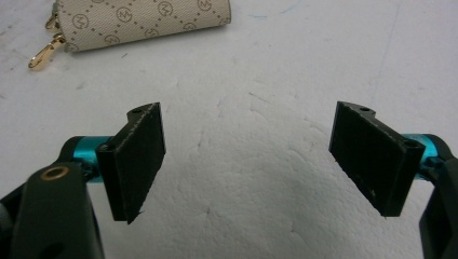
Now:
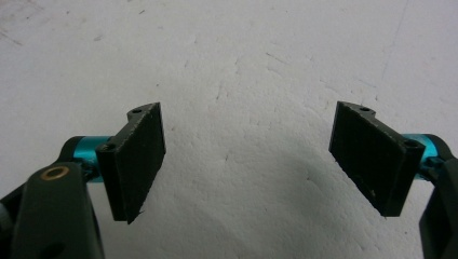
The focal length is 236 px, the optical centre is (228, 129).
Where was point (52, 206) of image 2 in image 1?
on the gripper
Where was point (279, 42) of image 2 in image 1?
[262, 80]
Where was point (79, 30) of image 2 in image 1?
[62, 79]
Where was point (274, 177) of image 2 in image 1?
[257, 231]
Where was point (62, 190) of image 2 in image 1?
on the gripper
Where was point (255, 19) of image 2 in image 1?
[238, 56]
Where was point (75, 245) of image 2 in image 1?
on the gripper
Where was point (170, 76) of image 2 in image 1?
hidden
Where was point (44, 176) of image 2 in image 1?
on the gripper
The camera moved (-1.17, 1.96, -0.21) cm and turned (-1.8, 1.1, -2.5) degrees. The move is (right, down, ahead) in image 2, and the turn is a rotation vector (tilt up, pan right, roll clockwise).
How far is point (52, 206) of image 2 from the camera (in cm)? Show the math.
Match in image 1: it moves with the camera, so can't triangulate
Estimated depth ≈ 5.1 cm
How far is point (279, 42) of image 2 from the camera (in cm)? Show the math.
Match in image 1: (262, 80)
Lens distortion: small
With the camera's turn undone = (262, 80) rotated by (1.8, -1.1, 2.5) degrees = (260, 74)
Disparity in y = 74 − 42 = 32 px
Pixels from centre = 74 − 129 = -55 px
Depth = (focal length × move down − pixels from centre × move ahead) ÷ disparity = (236 × 1.96 − (-55) × (-0.21)) ÷ 32 = (462.56 − 11.55) ÷ 32 = 451.01 ÷ 32 = 14.1 cm
